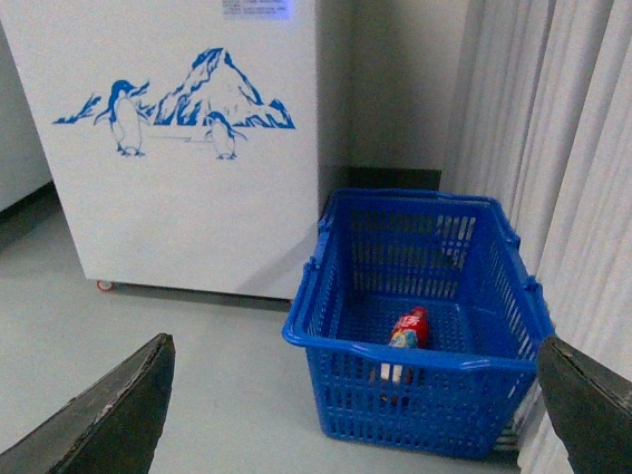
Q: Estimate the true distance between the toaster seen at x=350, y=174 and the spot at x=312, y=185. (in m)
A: no toaster in this image
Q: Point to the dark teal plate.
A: dark teal plate not visible
